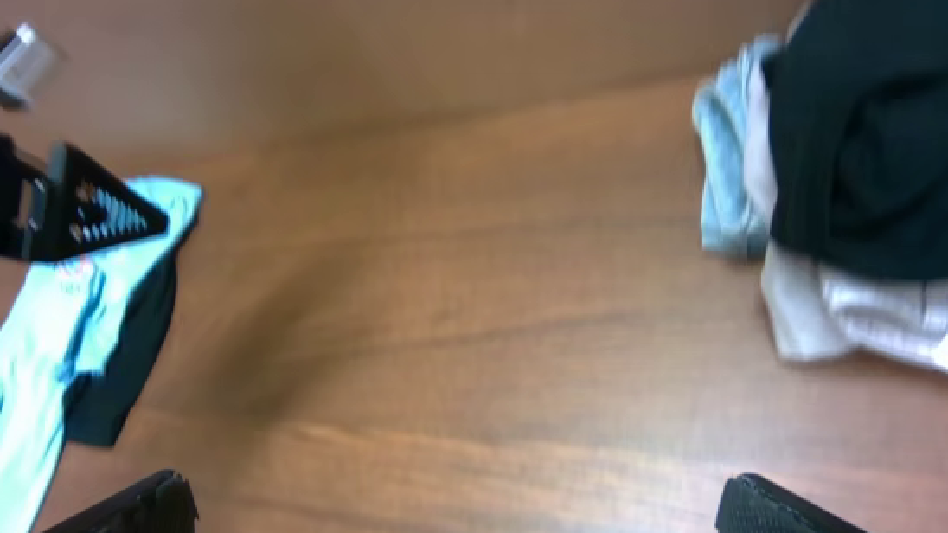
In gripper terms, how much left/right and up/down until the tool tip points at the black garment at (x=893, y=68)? right: 235 mm / up: 59 mm
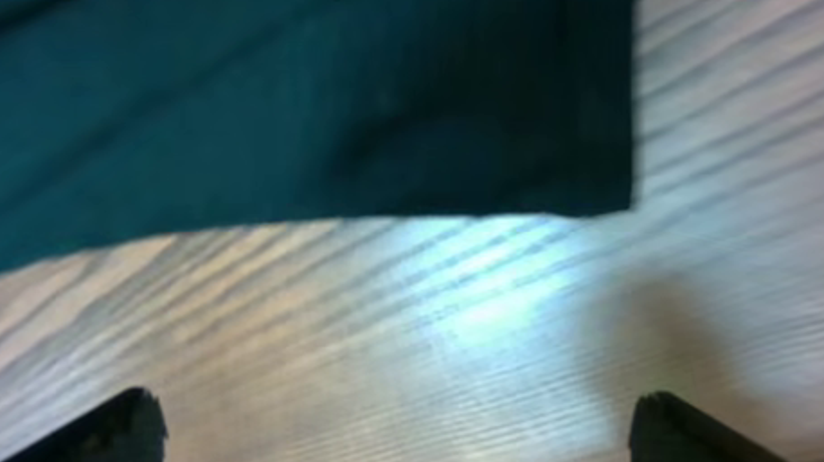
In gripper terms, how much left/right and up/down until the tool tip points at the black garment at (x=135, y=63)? left: 79 mm / up: 38 mm
